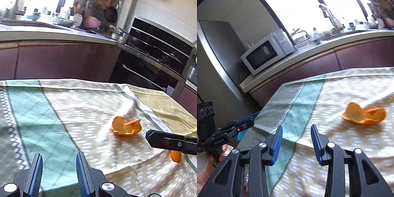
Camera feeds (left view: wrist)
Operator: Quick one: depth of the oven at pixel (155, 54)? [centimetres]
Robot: 182.3 centimetres
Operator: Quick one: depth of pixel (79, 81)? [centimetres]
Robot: 46.2 centimetres
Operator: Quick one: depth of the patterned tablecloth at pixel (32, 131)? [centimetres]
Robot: 23.4 centimetres
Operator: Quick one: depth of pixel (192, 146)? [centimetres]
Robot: 16.3 centimetres
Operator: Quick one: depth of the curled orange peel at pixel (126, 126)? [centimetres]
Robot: 34.4 centimetres
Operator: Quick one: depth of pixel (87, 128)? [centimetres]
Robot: 30.2 centimetres
